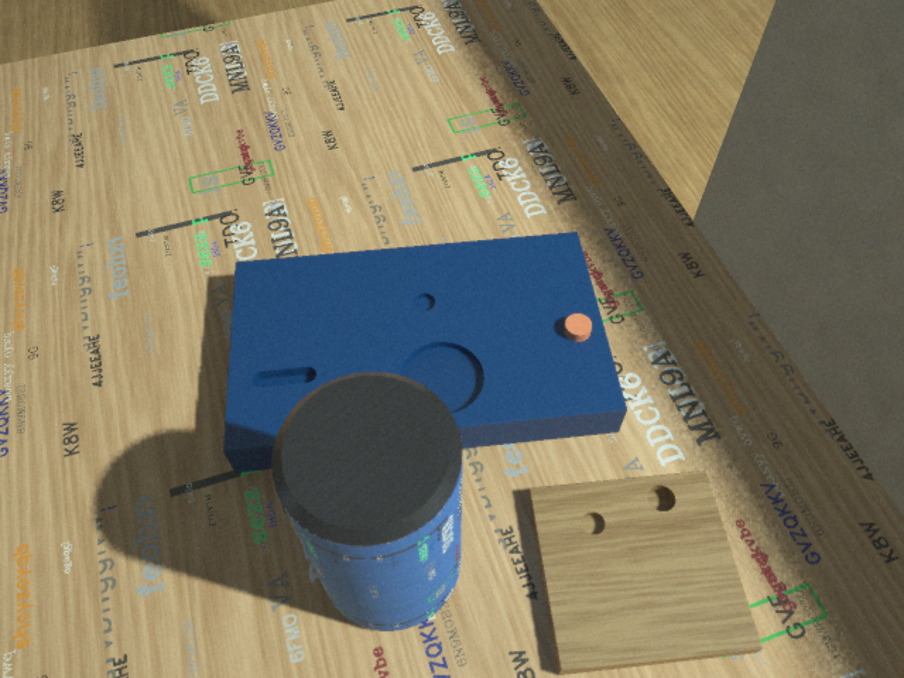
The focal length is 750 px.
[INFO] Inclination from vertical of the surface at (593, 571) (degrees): 90
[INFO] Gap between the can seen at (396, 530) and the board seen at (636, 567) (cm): 3.7
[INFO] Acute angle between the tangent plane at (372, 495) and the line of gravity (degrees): 90
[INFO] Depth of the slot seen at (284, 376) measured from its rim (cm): 0.7
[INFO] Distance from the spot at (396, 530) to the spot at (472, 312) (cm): 18.6
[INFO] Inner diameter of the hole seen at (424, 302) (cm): 1.2
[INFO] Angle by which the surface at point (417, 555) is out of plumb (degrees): 0
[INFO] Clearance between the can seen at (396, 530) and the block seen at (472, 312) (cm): 2.2
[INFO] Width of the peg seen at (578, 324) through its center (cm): 1.4
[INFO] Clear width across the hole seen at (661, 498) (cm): 1.4
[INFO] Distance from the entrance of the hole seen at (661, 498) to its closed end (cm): 0.8
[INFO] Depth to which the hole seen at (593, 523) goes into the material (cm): 0.5
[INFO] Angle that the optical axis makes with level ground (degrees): 56
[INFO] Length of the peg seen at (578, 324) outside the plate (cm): 0.6
